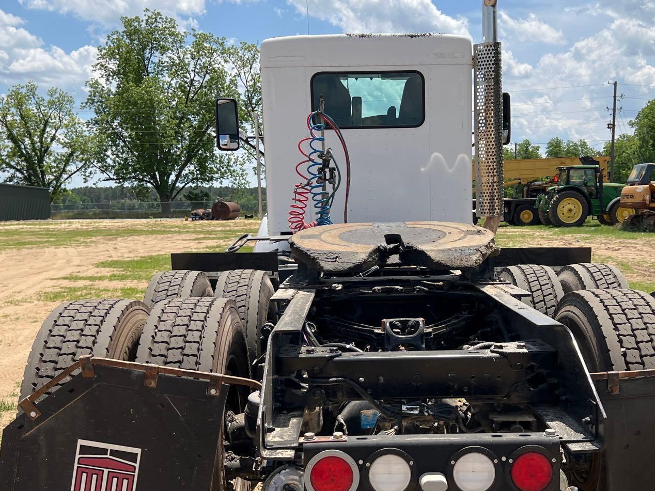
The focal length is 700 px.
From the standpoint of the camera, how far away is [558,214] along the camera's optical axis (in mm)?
29331

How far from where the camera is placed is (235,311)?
3.57m

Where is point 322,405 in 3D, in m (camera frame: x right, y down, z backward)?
(-0.02, 0.69, -3.02)

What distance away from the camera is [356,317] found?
14.0ft

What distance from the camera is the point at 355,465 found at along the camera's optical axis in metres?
2.39

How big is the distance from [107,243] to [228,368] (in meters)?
26.4

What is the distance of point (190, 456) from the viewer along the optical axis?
8.29 ft

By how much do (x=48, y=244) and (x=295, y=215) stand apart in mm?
24196

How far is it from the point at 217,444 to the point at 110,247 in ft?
82.2

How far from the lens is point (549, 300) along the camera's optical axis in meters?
4.60

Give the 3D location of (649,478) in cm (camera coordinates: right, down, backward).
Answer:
(120, 87, -250)

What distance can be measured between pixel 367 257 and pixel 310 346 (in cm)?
70

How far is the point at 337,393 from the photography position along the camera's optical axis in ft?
10.0

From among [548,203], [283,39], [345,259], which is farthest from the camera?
[548,203]

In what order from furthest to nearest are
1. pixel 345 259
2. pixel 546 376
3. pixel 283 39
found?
pixel 283 39 > pixel 345 259 > pixel 546 376

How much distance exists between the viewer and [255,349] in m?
4.44

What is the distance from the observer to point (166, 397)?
2.55m

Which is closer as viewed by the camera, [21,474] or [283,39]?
[21,474]

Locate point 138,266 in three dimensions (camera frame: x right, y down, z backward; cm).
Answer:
(-477, 56, -1824)

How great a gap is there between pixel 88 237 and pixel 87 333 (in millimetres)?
31703

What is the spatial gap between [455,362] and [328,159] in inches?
126

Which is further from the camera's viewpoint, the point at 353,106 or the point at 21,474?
the point at 353,106

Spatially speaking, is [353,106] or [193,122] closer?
[353,106]
